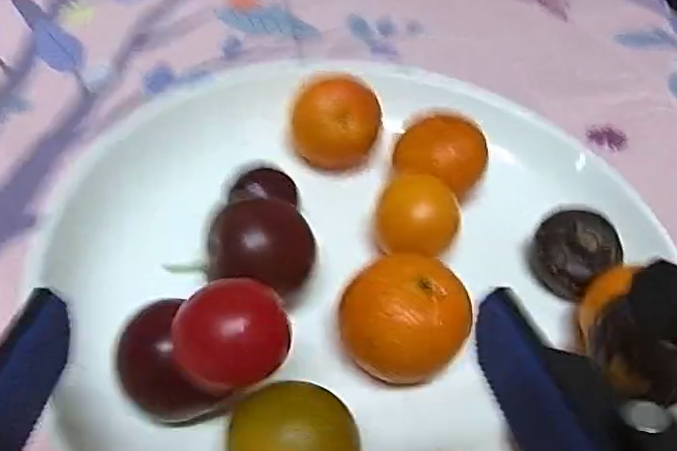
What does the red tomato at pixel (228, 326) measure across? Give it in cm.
3.2 cm
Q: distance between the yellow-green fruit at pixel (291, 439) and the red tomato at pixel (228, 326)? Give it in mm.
35 mm
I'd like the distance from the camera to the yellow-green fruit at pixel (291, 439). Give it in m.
0.141 m
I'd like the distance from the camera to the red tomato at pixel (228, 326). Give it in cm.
14.5 cm
